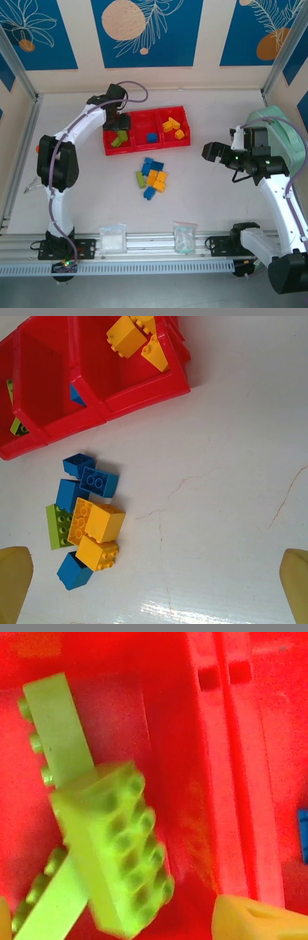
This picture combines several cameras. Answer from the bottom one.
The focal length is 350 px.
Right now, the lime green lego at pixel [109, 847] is 4 centimetres from the gripper tips.
